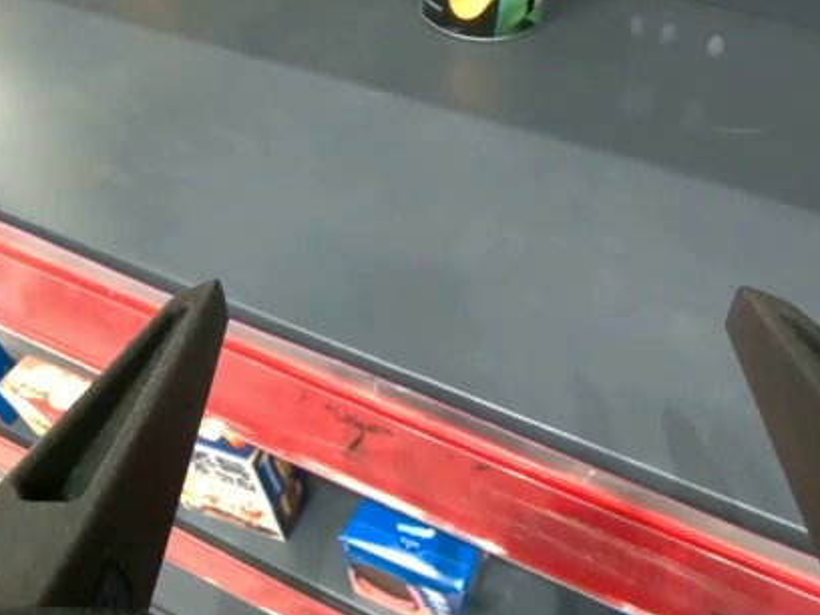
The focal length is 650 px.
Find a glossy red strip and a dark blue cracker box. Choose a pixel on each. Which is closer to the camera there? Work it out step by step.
Glossy red strip: at (547, 515), depth ≈ 21.5 cm
Dark blue cracker box: at (413, 565), depth ≈ 42.5 cm
Comparison: 21.5 < 42.5
Closer: glossy red strip
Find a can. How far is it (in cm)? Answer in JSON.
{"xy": [481, 5], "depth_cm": 32.9}
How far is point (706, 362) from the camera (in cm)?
22.7
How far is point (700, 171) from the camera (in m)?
0.283
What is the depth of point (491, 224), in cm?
26.2
